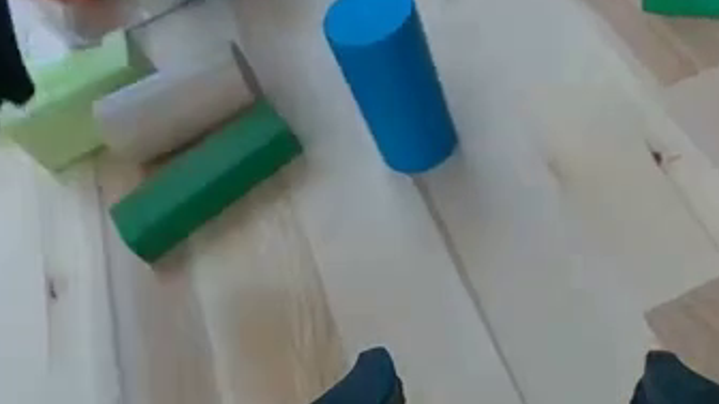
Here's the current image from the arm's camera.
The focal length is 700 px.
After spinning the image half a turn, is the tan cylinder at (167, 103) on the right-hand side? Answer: yes
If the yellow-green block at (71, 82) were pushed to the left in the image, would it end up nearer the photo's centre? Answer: no
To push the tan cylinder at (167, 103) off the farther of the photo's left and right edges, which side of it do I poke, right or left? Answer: left
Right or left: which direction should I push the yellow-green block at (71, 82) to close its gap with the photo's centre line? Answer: right
